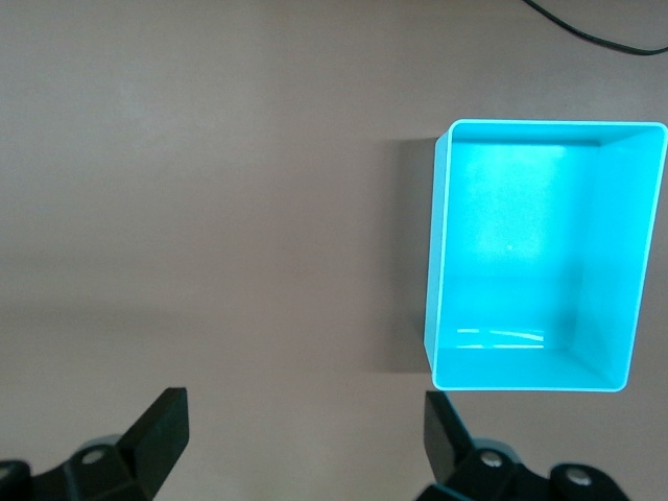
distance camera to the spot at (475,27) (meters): 0.507
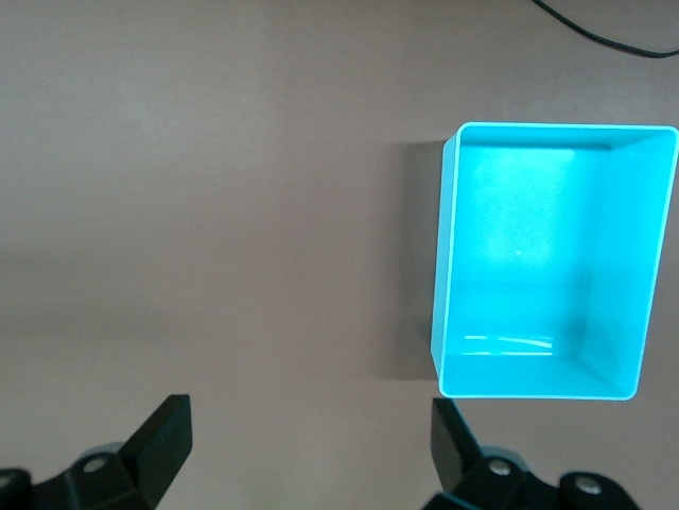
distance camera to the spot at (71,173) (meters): 0.544
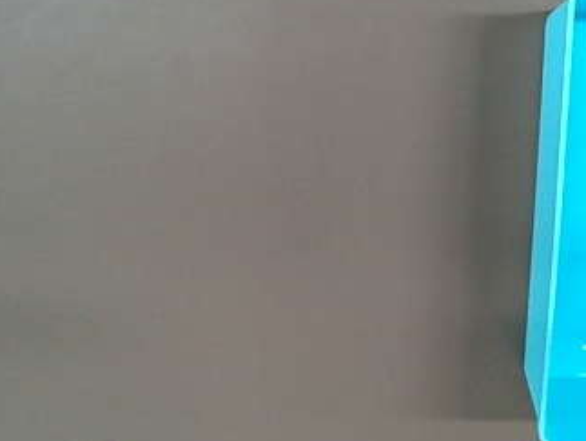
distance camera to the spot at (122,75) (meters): 0.561
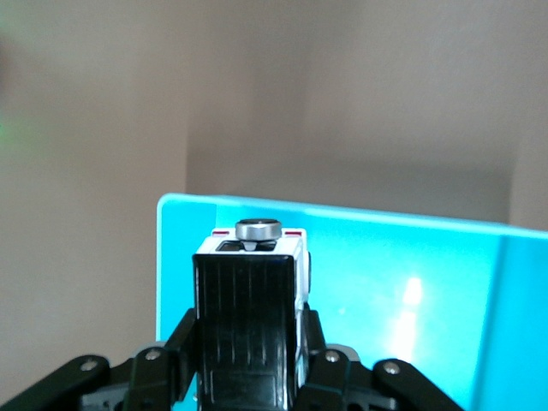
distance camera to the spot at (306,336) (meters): 0.130
